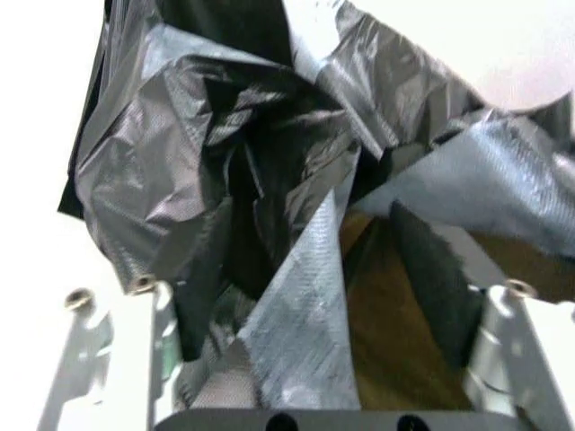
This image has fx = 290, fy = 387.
> Depth reading at the spot at (41, 243)? Measure in centimeters.
around 23.3 cm
> Could you estimate how far the spot at (78, 59) is from the camera? Measure in centimeters.
around 21.7 cm
> What's the z-distance of the spot at (25, 30) from the camera? Measure in centimeters.
around 19.4 cm
